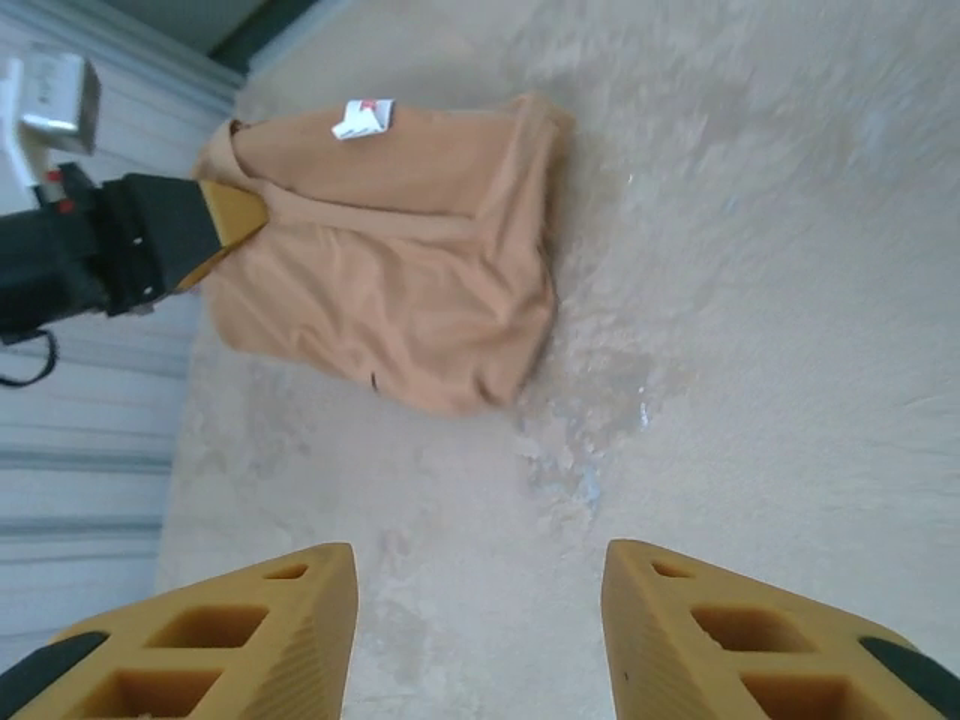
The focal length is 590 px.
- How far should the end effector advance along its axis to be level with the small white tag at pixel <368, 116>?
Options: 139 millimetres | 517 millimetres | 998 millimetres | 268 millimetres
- 268 millimetres
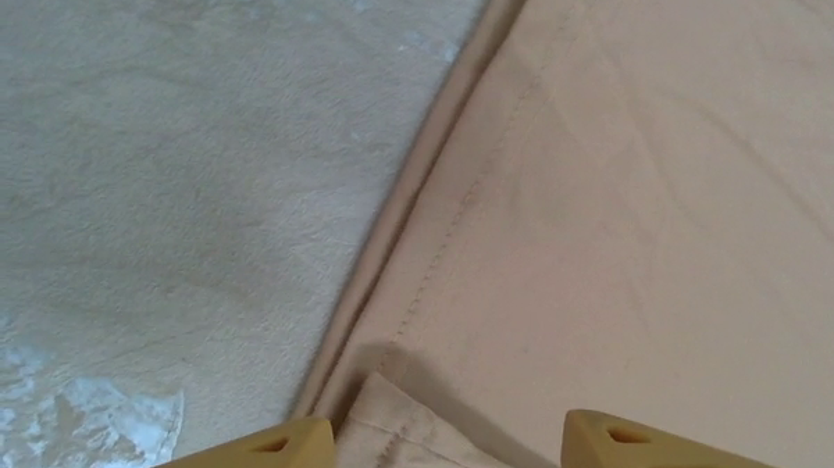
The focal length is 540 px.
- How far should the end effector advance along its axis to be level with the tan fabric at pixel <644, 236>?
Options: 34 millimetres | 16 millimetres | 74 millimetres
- 74 millimetres
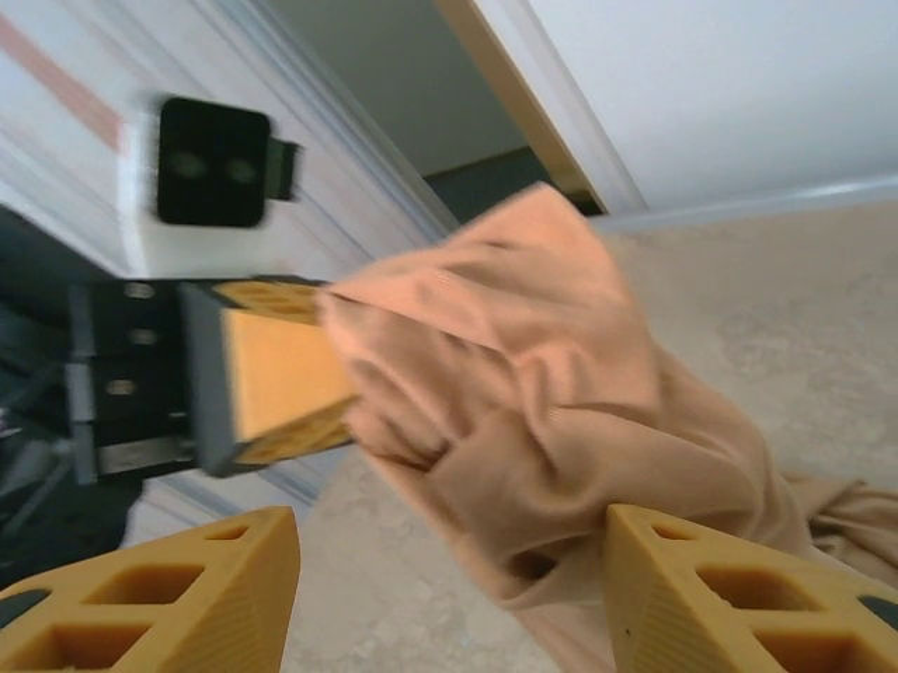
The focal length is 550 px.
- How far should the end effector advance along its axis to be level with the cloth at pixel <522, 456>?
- 16 millimetres
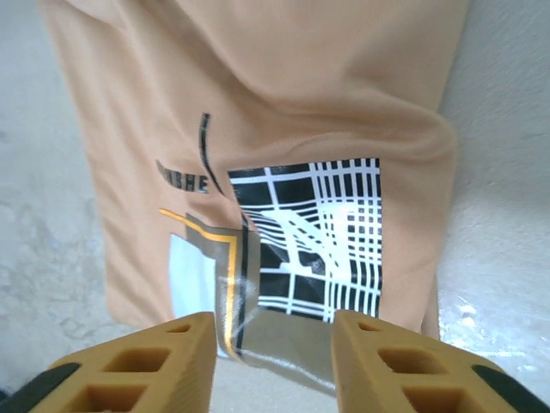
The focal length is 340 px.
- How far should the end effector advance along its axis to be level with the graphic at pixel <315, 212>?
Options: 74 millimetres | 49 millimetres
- 49 millimetres
